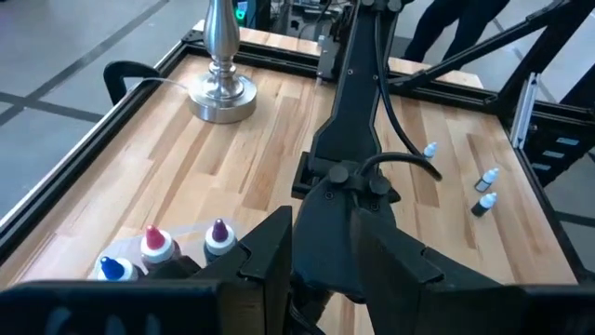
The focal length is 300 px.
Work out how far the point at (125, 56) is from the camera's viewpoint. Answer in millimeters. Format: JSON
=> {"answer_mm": 2171}
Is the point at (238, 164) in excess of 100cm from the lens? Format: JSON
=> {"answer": false}
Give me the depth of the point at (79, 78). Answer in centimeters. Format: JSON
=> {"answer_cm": 193.2}
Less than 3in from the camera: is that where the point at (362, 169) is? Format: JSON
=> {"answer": false}
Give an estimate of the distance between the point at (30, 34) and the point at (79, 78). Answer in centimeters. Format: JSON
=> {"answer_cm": 78.0}
